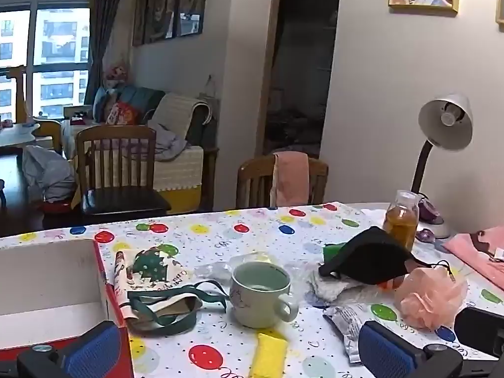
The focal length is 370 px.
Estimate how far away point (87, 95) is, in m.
4.28
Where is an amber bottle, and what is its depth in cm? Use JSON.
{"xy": [402, 217], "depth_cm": 60.5}
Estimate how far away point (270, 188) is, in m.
1.49
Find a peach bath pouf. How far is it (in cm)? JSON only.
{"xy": [430, 296], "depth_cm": 52.6}
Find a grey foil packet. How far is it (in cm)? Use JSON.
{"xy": [345, 327], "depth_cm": 50.2}
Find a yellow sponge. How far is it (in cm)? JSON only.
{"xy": [267, 360], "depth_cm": 44.3}
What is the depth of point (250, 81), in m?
2.31
